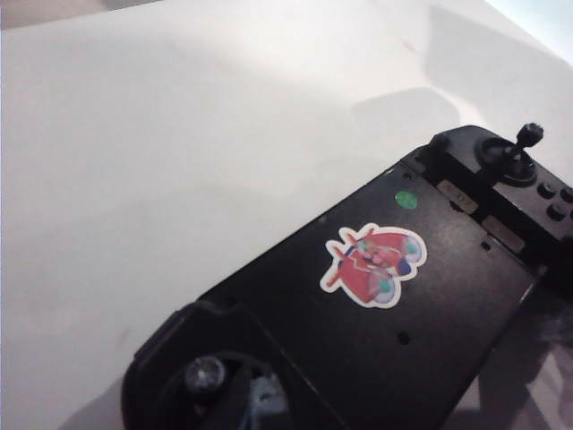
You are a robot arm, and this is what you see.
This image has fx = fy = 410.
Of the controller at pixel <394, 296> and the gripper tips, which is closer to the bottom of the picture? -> The gripper tips are nearer the bottom of the picture than the controller at pixel <394, 296>.
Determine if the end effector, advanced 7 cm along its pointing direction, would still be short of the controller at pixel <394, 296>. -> no
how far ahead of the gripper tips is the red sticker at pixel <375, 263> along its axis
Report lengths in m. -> About 0.063 m, forward only.
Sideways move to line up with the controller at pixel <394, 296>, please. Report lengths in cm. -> About 4.6 cm to the right, I think.
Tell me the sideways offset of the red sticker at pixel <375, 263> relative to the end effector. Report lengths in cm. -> 4.0 cm to the right to line up with the red sticker at pixel <375, 263>.
